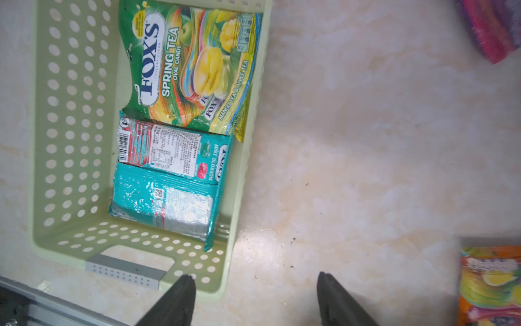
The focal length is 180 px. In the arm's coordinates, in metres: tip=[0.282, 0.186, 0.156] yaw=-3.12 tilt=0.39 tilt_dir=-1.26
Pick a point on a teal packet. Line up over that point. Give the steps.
Teal packet: pixel (169, 201)
Spot straight below the gripper: (271, 203)
Offset right in the picture ≈ -0.125 m
Offset up in the picture ≈ 0.006 m
Picture right, in the arm's axes = (cos(yaw), sin(yaw)) = (cos(-3.12), sin(-3.12)) = (-1.000, -0.022)
Picture up, in the arm's axes = (-sin(yaw), cos(yaw)) = (0.022, -1.000)
Move = offset right × picture right + offset up × picture up = -0.125 × (-1.000, -0.022) + 0.006 × (0.022, -1.000) = (0.125, -0.003) m
Target = tip + move = (0.282, 0.186) + (0.125, -0.003) = (0.407, 0.183) m
Distance to move = √(0.125² + (-0.003)²) = 0.125 m
Lined up before the move (within 0.02 m)? 0.125 ≥ 0.02, so no
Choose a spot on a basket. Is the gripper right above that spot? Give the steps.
Basket: pixel (82, 90)
Spot straight below the gripper: (271, 203)
Offset right in the picture ≈ -0.211 m
Offset up in the picture ≈ 0.128 m
Picture right, in the arm's axes = (cos(yaw), sin(yaw)) = (cos(-3.12), sin(-3.12)) = (-1.000, -0.022)
Picture up, in the arm's axes = (-sin(yaw), cos(yaw)) = (0.022, -1.000)
Move = offset right × picture right + offset up × picture up = -0.211 × (-1.000, -0.022) + 0.128 × (0.022, -1.000) = (0.214, -0.123) m
Target = tip + move = (0.282, 0.186) + (0.214, -0.123) = (0.496, 0.063) m
Distance to move = √(0.214² + (-0.123)²) = 0.247 m
Lined up (within 0.02 m)? 0.247 ≥ 0.02, so no
